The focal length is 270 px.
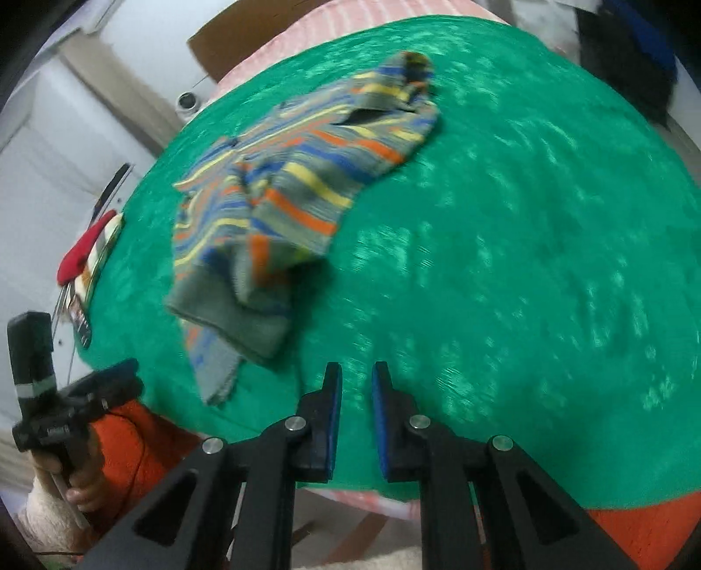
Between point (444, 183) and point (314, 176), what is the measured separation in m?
0.107

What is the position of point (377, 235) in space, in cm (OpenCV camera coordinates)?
(1.7, -4.9, 19.4)

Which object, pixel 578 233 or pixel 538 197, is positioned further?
pixel 538 197

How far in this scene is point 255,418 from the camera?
18.4 cm

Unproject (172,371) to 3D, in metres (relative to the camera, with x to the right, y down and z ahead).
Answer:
(-0.196, 0.075, 0.238)

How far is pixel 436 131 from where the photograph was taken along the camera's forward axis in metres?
0.222

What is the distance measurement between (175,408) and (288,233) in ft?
0.695

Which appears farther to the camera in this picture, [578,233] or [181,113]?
[181,113]

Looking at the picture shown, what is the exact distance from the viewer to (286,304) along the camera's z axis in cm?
19.0

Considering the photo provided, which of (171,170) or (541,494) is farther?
(171,170)

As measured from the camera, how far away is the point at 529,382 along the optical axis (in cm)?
11.9

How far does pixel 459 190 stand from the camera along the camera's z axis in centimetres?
18.4

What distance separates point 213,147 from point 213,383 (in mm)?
446

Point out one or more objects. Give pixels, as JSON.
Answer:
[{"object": "wooden headboard", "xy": [246, 31]}]

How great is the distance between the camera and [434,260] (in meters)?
0.169

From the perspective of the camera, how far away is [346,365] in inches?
6.68

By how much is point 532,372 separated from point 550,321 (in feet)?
0.102

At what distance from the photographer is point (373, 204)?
20.8 cm
